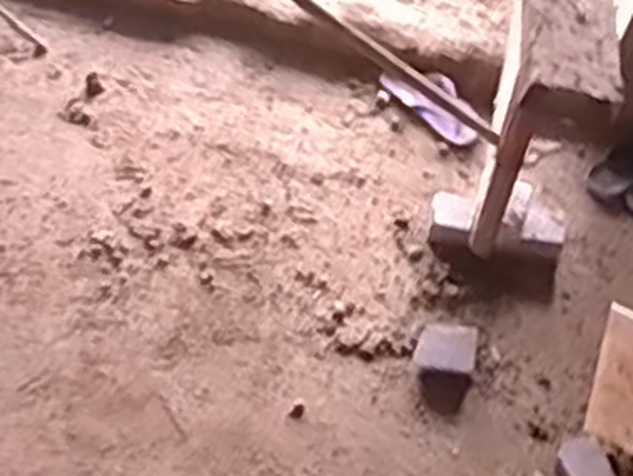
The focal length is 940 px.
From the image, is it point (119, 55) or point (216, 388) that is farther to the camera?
point (119, 55)

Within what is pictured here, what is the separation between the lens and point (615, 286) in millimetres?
1728

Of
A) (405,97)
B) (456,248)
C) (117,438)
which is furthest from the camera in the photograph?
(405,97)

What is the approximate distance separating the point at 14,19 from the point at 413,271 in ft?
3.439

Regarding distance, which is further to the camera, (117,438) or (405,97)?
(405,97)

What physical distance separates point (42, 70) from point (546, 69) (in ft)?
4.800

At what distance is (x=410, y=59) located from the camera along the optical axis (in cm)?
194.8

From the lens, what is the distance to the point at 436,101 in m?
1.907

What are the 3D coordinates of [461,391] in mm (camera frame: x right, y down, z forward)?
(248, 258, 1605)

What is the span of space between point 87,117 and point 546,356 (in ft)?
3.340

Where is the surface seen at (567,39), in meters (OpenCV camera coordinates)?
(0.208, -0.165, 0.755)

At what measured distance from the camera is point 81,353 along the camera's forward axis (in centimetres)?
163.9

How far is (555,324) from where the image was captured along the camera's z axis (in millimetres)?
1691

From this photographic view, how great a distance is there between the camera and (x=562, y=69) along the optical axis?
73.3 cm

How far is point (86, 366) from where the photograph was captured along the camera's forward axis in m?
1.627

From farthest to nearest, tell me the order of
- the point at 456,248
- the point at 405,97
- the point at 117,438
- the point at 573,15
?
the point at 405,97, the point at 456,248, the point at 117,438, the point at 573,15

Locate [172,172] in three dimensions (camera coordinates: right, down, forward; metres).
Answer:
(-0.280, -0.130, 1.840)

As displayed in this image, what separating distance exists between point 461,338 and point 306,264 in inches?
12.56

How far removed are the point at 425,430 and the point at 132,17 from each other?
109.9cm

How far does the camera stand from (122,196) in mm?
1813

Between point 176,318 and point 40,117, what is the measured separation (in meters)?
0.549

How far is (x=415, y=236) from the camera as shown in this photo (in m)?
1.772
